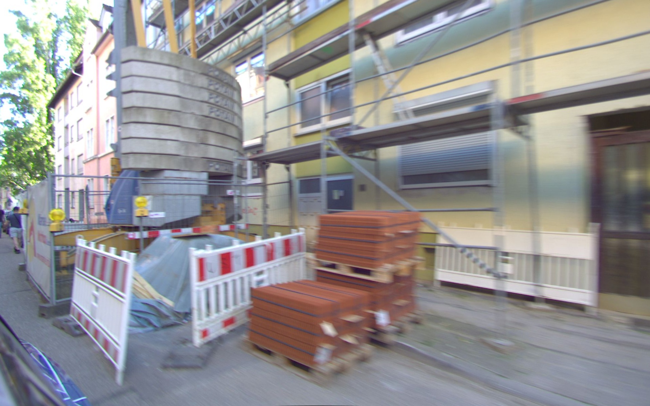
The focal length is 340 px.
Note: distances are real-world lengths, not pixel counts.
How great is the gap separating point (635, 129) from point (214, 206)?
750 centimetres

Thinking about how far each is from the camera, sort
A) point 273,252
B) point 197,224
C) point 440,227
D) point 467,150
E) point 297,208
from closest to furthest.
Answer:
point 440,227 < point 467,150 < point 197,224 < point 273,252 < point 297,208

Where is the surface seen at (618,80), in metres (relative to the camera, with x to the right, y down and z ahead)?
(2.78, -1.11, 3.15)

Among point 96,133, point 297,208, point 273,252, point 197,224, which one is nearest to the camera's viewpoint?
point 197,224

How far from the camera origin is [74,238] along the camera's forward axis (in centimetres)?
498

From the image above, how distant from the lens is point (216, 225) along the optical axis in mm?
6938

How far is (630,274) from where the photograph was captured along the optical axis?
4.41m

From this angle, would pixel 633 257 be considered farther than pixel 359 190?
No

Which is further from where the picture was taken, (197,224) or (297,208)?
(297,208)

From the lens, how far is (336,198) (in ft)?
25.8

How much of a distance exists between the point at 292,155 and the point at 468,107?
153 inches

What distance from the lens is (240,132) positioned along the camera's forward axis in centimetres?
807

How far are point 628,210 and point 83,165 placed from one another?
2988 cm

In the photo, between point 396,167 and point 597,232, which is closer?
point 597,232

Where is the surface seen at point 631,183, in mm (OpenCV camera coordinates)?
(3993, -233, 4323)

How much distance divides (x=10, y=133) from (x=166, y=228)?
165 ft

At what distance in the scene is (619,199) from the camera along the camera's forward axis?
442cm

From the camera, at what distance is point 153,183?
235 inches

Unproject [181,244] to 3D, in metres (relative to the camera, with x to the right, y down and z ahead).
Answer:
(-2.17, 0.65, 5.30)

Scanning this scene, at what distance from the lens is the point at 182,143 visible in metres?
6.62

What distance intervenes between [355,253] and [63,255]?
528cm

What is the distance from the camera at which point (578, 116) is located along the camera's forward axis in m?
4.58

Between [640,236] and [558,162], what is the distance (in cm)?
128
